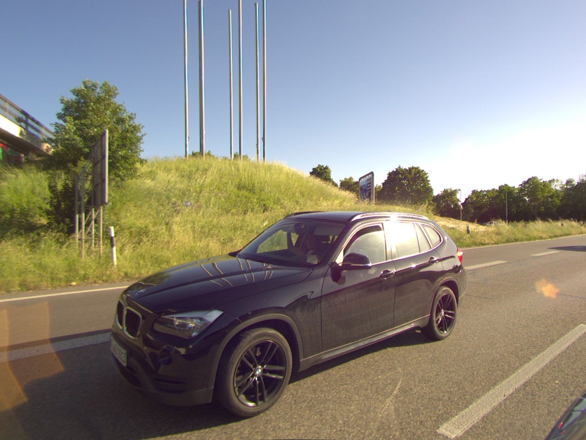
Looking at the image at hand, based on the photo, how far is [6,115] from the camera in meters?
17.1

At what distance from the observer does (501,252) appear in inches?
565

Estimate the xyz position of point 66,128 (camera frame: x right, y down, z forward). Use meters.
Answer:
(-11.33, -4.40, 18.29)

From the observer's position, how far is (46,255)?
8.39 metres

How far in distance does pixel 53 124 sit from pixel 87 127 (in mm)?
1580

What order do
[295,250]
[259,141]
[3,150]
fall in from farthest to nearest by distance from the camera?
[259,141]
[3,150]
[295,250]

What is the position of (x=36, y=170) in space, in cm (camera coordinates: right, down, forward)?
(-1252, -234, 1789)

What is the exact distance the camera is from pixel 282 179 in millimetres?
28053

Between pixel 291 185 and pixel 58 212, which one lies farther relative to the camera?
pixel 291 185

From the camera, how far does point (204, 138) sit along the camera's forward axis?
3422 cm

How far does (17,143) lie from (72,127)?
10.4 ft

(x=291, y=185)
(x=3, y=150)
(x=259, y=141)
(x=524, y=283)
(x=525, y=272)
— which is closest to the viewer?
(x=524, y=283)

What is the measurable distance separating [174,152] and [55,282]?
24927mm

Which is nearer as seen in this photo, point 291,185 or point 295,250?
point 295,250

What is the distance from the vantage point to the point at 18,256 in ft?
25.8

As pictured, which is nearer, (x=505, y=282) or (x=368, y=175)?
(x=505, y=282)

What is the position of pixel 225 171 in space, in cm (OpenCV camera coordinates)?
(-501, -351, 2712)

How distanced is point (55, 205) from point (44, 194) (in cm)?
105

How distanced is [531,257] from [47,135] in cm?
2569

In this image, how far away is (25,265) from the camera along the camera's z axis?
7593mm

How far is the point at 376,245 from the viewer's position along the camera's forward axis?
4.32m

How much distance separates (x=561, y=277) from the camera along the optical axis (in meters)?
8.69

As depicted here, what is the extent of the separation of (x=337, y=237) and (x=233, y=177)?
73.6ft
